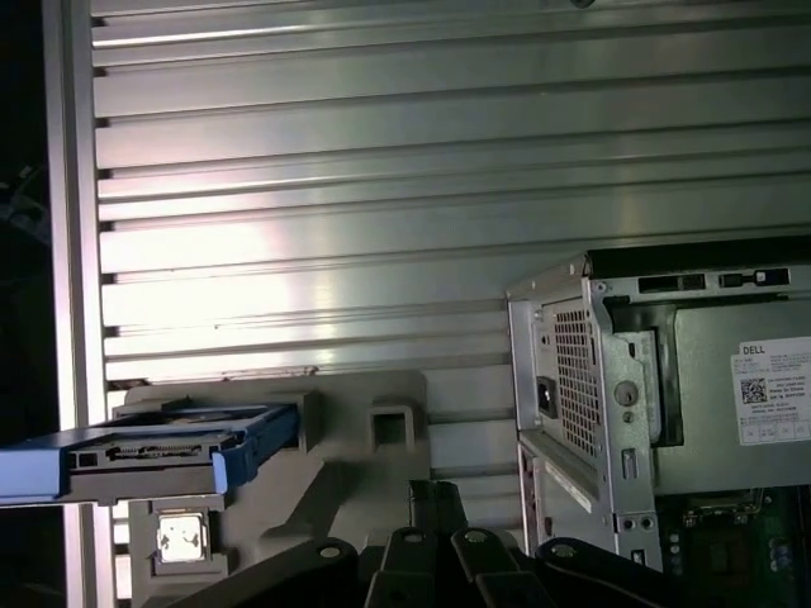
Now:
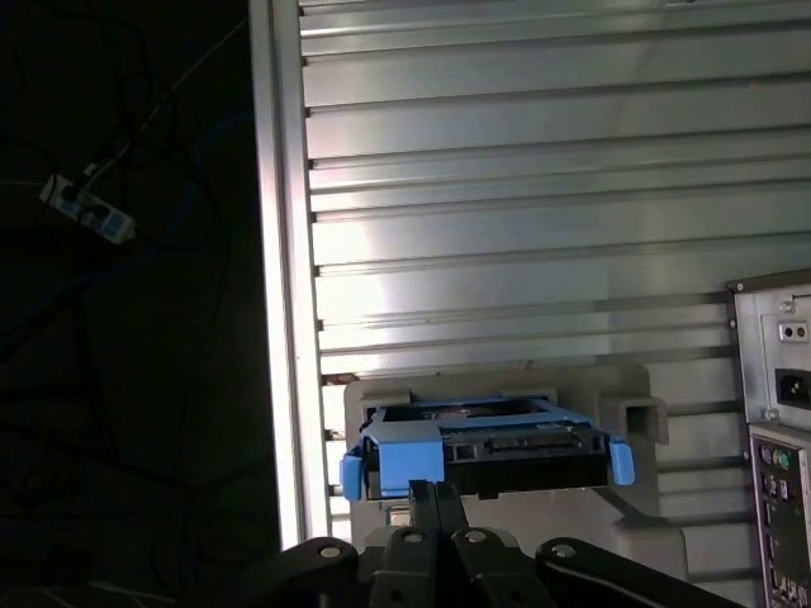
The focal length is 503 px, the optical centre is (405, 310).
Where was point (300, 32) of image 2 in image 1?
[92, 42]
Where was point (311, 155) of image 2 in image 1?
[102, 164]
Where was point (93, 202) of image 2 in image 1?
[30, 204]
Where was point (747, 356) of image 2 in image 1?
[519, 363]
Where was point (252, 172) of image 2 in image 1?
hidden
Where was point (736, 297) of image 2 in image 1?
[510, 304]
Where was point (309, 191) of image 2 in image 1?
[98, 201]
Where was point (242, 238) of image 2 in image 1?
hidden
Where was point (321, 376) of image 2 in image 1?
[107, 382]
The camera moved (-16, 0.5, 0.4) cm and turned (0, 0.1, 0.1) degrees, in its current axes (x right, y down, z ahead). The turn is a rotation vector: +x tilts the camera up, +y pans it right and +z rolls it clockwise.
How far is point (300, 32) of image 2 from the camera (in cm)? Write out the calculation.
Match in image 1: (92, 42)
Lens distortion: small
With the camera's turn undone = (92, 42) rotated by (0, -0.1, -0.1) degrees = (90, 42)
Shift in x = 90 - 300 = -210 px
Pixels from centre = 90 - 405 = -315 px
Depth = (focal length * move right - pixels from centre * move ahead) / shift = (503 * (-16) - (-315) * 0.4) / (-210) = (-8048 - (-126)) / (-210) = -7922 / (-210) = 37.7 cm
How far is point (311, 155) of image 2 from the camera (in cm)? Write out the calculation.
Match in image 1: (102, 164)
Lens distortion: small
With the camera's turn undone = (102, 164) rotated by (0, -0.1, -0.1) degrees = (101, 164)
Shift in x = 101 - 311 = -210 px
Pixels from centre = 101 - 405 = -304 px
Depth = (focal length * move right - pixels from centre * move ahead) / shift = (503 * (-16) - (-304) * 0.4) / (-210) = (-8048 - (-121.6)) / (-210) = -7926.4 / (-210) = 37.7 cm
